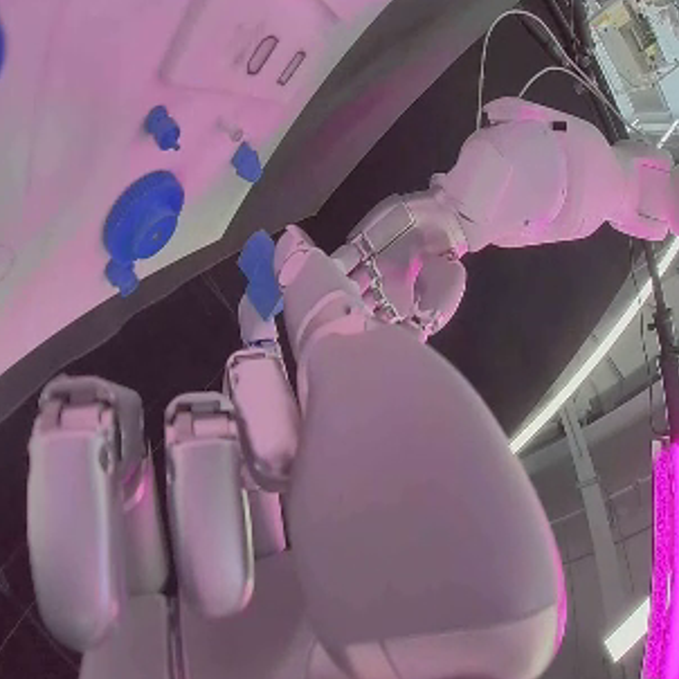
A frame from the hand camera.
**Question:** How far away does the spot at x=495, y=309 sit from the point where this was shot? No need to be exact.
**Answer:** 100cm

**Question:** More than 25cm between the camera and the spot at x=133, y=100?
**Answer:** nope

**Question:** Depth ordering question: the spot at x=264, y=145 in front of the spot at x=203, y=358 relative to the camera?
**Answer:** yep

